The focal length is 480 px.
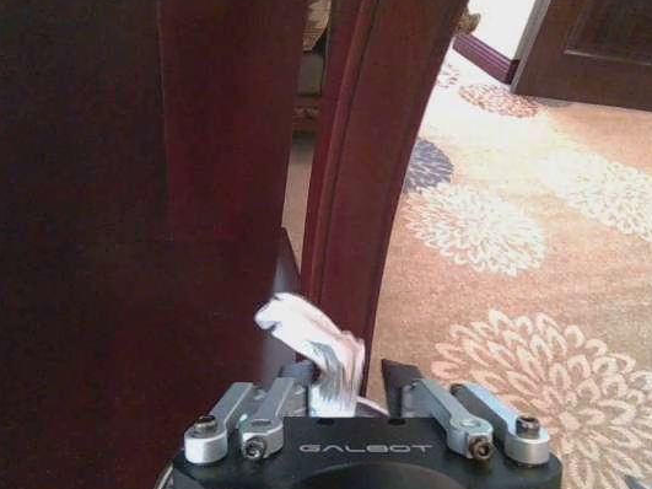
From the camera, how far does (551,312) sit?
895 mm

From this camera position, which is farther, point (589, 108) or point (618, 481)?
point (589, 108)

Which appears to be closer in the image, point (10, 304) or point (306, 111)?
point (10, 304)

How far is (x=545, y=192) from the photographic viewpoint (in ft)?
4.168

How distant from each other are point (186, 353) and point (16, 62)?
407mm

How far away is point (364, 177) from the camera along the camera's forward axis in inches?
14.37

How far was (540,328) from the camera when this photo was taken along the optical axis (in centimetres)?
85.7

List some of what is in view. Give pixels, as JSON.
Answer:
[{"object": "white tissue", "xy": [308, 342]}]

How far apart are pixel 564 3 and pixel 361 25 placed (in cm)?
175.4

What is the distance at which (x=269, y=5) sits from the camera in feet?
2.017

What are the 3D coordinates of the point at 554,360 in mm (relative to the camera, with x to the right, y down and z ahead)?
(385, 196, 799)

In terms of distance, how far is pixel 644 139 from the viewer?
5.581ft

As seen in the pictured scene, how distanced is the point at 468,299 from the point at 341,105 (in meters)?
0.649

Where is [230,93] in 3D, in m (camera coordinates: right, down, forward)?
(-0.132, -0.207, 0.669)

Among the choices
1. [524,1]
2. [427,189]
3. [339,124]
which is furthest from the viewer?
[524,1]

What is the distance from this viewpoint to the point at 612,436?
69.7 centimetres

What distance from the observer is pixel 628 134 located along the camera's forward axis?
171.1 cm

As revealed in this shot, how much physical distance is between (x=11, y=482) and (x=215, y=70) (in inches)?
20.92
